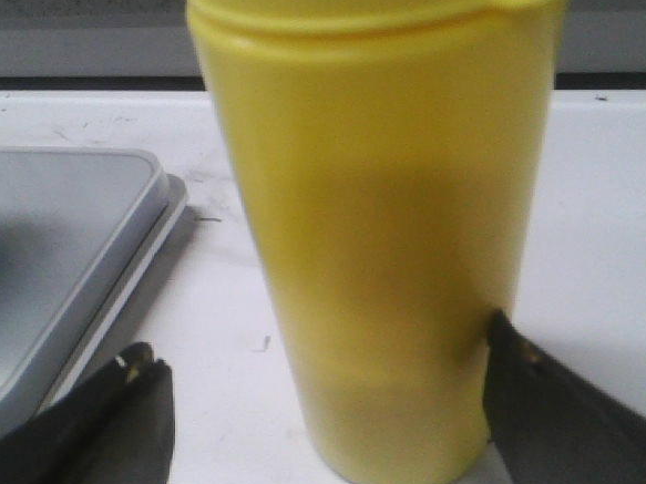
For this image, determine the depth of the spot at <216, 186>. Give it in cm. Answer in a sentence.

The spot at <216, 186> is at a depth of 29.0cm.

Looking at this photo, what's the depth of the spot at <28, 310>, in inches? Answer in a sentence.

In this image, the depth of the spot at <28, 310> is roughly 7.4in.

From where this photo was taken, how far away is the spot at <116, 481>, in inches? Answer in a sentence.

In camera coordinates, the spot at <116, 481> has a depth of 3.6in.

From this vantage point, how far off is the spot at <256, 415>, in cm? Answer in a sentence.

Looking through the camera, the spot at <256, 415> is about 18.7cm away.

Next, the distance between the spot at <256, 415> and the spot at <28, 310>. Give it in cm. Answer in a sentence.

The spot at <256, 415> and the spot at <28, 310> sit about 8.6cm from each other.

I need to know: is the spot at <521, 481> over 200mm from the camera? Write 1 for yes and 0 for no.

0

